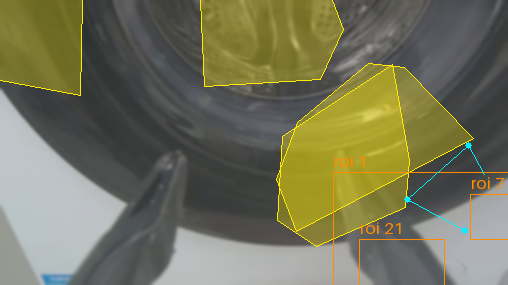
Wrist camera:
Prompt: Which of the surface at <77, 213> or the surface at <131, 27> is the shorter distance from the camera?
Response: surface at <131, 27>

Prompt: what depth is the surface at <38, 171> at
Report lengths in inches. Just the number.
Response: 15.0

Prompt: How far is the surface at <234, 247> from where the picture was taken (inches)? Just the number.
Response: 17.8

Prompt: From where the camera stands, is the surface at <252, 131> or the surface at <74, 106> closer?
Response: surface at <74, 106>

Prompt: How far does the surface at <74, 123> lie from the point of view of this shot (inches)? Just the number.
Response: 12.4

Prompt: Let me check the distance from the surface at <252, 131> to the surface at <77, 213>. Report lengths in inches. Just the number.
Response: 8.2

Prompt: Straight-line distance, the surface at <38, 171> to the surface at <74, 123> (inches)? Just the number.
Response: 4.1

